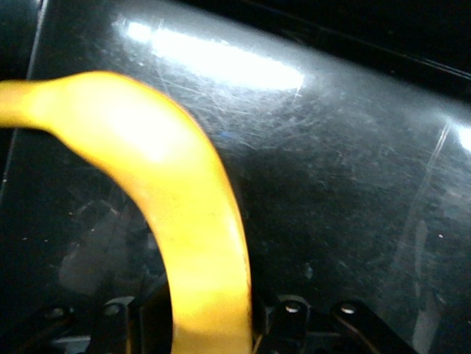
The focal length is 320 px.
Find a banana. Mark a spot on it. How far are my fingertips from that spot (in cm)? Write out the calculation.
Where the fingertips would meet: at (210, 281), depth ≈ 16.4 cm
Banana: at (179, 207), depth ≈ 11.9 cm
Forward = object depth - fingertip depth = 11.9 - 16.4 = -4.5 cm
Right of the fingertips ≈ -0.9 cm
Down from the fingertips ≈ -4.5 cm
Distance = √(forward² + right² + down²) = √((-4.5)² + (-0.9)² + (-4.5)²) = 6.4 cm
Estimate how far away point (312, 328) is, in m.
0.10
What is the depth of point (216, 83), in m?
0.14
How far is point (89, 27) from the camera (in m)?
0.14
